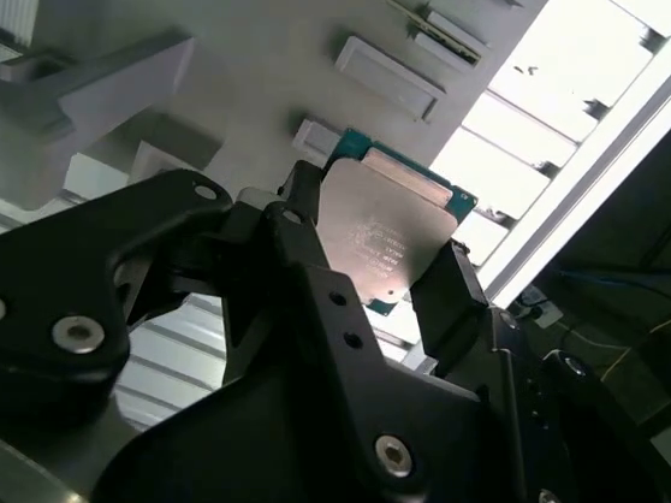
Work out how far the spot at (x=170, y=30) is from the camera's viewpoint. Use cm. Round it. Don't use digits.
twenty-four centimetres
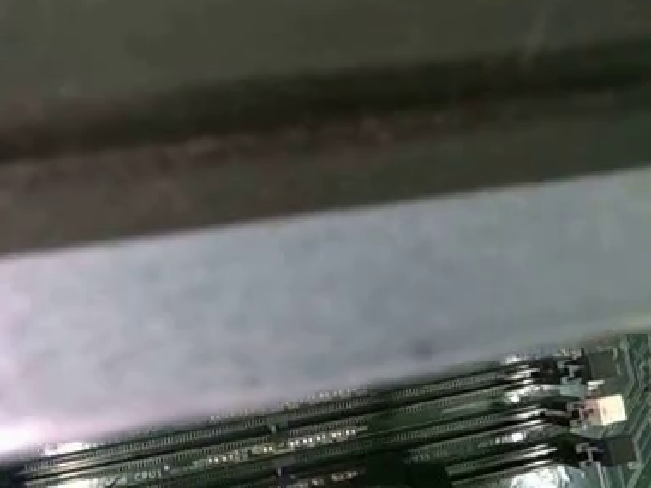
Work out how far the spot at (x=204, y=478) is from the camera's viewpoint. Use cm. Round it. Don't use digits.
seventeen centimetres
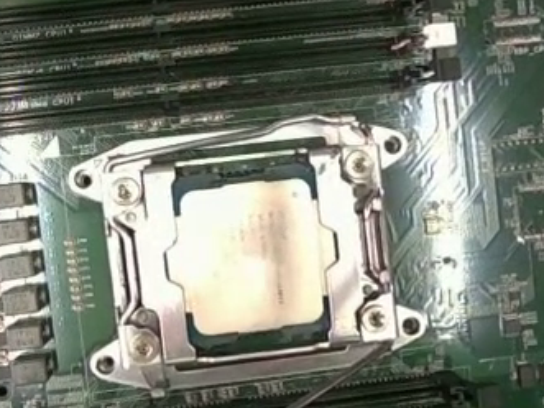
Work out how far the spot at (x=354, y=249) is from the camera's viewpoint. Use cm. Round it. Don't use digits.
twenty centimetres
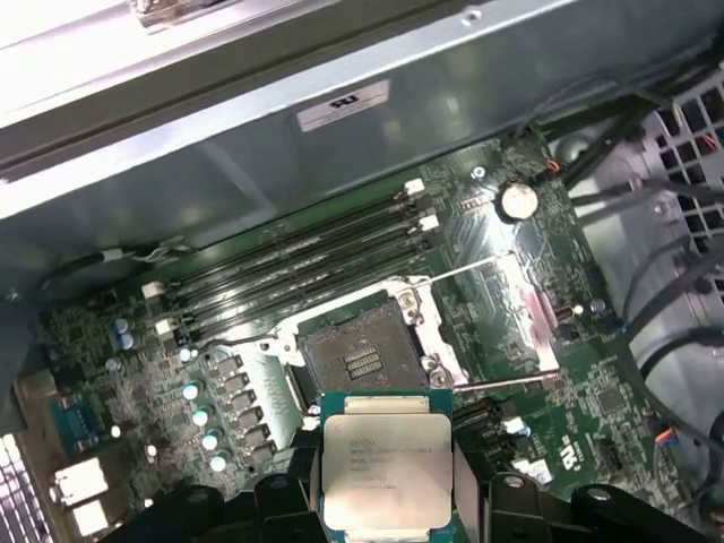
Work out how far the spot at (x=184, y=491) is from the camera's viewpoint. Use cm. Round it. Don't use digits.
ten centimetres
